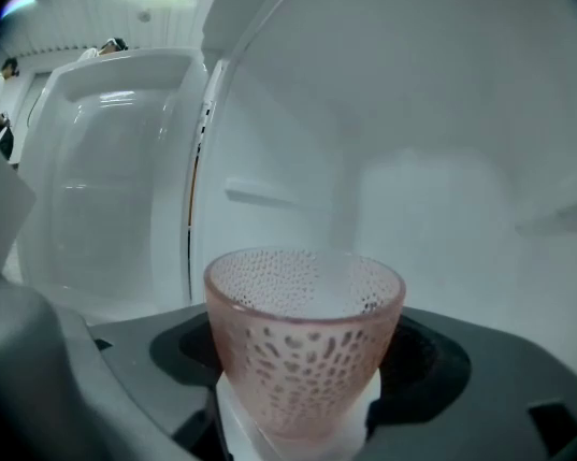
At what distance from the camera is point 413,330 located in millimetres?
72

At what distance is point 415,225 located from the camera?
0.136 meters

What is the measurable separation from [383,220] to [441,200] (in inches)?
2.63

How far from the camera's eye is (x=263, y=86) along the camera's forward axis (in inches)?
5.82

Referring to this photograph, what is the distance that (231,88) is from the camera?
0.445ft

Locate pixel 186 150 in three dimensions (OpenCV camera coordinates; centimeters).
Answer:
(-10.8, -8.0, 14.5)

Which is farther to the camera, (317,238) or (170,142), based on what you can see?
(317,238)

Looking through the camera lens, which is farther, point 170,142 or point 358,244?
point 358,244

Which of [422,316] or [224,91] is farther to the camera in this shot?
[224,91]

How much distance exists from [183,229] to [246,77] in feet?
0.577

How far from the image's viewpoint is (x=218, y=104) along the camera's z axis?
0.137 m

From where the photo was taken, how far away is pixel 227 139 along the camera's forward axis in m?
0.146

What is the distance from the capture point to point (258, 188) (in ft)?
0.562

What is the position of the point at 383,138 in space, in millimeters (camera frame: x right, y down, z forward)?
(111, -112, 157)

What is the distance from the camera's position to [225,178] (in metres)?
0.151

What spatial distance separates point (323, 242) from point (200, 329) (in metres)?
0.176

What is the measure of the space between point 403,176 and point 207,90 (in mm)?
240
